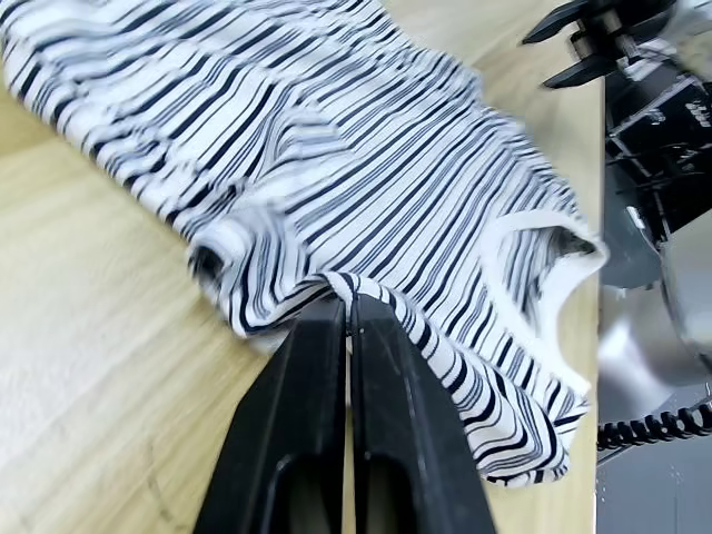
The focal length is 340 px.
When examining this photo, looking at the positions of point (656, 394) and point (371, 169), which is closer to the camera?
point (371, 169)

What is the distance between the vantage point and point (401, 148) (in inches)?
9.33

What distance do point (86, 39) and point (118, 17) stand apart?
0.98 inches

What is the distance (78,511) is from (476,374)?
14.1 cm

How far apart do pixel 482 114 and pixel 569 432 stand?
0.925 feet

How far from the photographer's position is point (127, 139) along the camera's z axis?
0.141m

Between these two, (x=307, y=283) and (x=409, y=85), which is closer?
(x=307, y=283)

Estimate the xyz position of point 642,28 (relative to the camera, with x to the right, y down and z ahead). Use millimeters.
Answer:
(253, -230, 294)

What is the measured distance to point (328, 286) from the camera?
11.3cm

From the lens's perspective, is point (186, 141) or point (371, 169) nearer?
point (186, 141)

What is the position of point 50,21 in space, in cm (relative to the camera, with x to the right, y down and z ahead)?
(-13.1, -11.2, 13.8)

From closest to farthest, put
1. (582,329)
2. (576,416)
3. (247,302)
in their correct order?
(247,302) < (576,416) < (582,329)

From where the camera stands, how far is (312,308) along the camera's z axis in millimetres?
84

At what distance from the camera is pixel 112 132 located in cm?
13.9

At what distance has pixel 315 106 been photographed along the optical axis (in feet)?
0.672

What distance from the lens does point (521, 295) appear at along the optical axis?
23.8cm

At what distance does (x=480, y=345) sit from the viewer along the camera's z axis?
0.644ft

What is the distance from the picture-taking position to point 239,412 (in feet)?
0.198

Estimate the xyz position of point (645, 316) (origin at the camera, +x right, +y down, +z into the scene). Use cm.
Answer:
(23.8, 2.6, 28.0)

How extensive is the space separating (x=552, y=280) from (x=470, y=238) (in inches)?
3.18

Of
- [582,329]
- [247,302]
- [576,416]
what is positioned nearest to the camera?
[247,302]

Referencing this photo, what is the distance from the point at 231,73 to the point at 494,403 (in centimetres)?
21.1

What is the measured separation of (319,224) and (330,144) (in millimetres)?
59
